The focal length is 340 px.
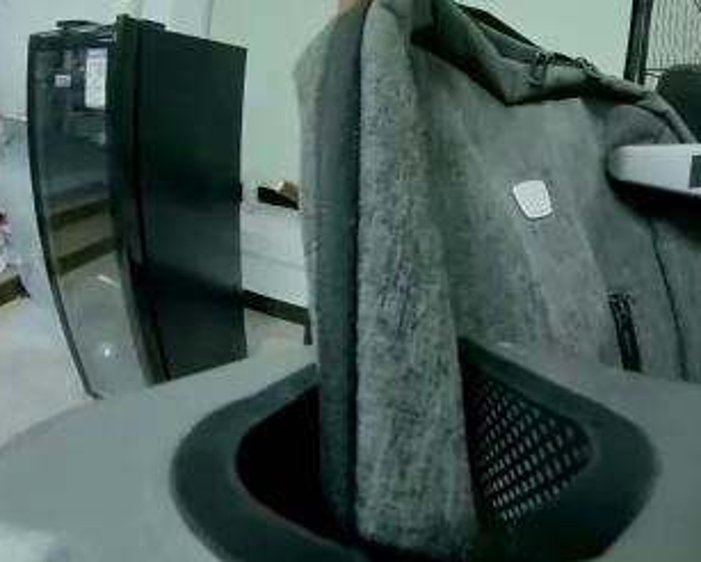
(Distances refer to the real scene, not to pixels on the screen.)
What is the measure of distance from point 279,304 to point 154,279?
0.767 meters

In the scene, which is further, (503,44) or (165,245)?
(165,245)

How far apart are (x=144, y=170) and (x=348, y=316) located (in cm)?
69.0

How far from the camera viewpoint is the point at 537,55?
0.151 metres

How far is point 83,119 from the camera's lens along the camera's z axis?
545mm

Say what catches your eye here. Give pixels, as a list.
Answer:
- backpack (544, 215)

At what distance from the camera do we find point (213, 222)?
0.890 m

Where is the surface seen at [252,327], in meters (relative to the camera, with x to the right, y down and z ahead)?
(-0.402, 0.200, 1.466)

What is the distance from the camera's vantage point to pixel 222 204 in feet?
2.971

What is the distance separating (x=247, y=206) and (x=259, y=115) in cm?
39.8

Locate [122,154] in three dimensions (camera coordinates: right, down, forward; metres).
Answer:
(-0.432, -0.207, 0.562)

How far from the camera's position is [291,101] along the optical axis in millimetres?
1253

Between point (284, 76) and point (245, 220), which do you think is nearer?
point (284, 76)

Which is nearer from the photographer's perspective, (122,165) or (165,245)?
(122,165)

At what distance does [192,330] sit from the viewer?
0.926 metres

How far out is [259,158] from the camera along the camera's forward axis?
1.418m

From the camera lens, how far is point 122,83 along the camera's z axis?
1.617ft

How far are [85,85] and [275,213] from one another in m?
0.998
